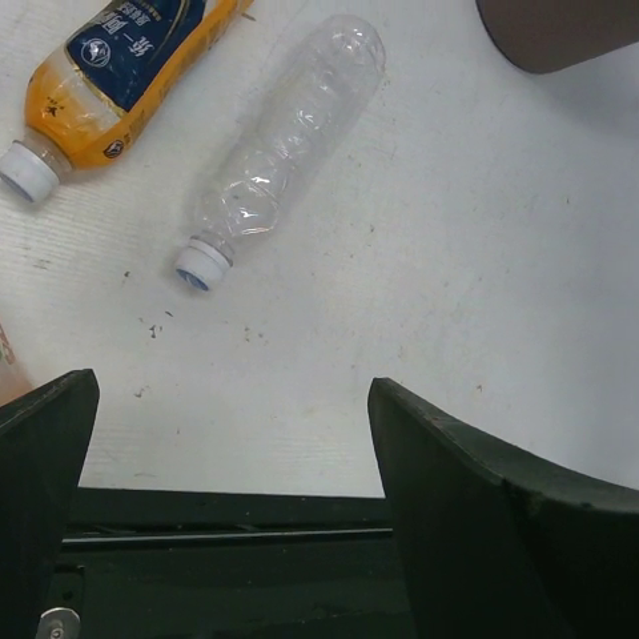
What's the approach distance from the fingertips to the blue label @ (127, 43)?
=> 0.218 m ahead.
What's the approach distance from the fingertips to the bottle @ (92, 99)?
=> 0.188 m ahead.
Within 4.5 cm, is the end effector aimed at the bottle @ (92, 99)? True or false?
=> false
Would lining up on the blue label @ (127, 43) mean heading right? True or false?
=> false
